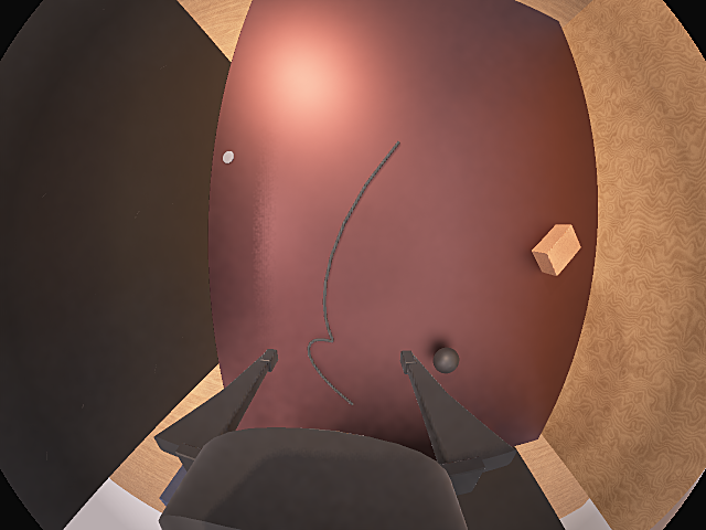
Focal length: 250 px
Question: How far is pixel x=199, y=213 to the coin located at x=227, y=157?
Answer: 0.417 m

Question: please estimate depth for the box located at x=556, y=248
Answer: 0.313 m

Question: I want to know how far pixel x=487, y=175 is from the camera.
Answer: 0.344 m

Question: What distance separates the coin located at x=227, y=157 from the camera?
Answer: 0.350 m

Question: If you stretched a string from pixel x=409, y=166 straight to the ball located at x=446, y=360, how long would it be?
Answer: 0.295 m

